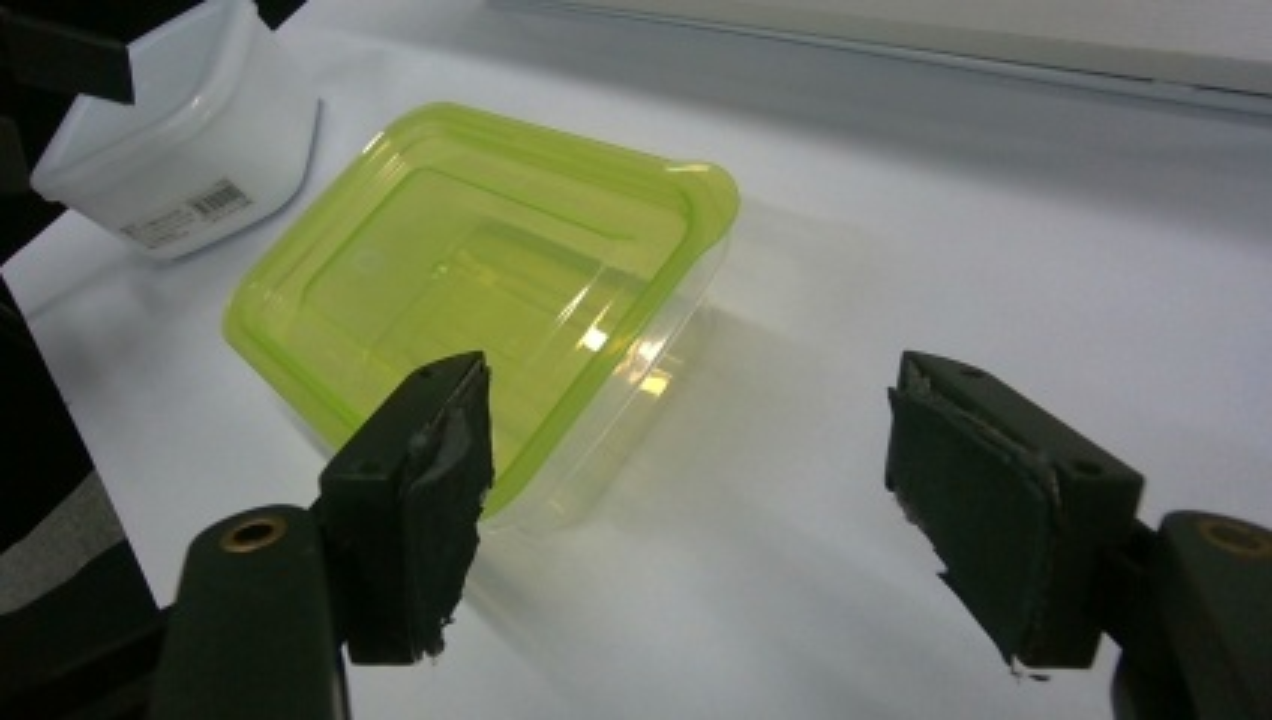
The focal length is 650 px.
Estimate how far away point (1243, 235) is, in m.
0.161
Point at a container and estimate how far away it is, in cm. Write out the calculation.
Position in the image: (175, 166)
Opposite edges: (104, 227), (280, 51)
Size in the image = √((280 − 104)² + (227 − 51)²) = 249 px
True size ≈ 12.6 cm
Distance = focal length × true size ÷ size in the image = 650 × 12.6 ÷ 249 = 32.9 cm
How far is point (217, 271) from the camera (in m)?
0.329
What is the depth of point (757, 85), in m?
0.254
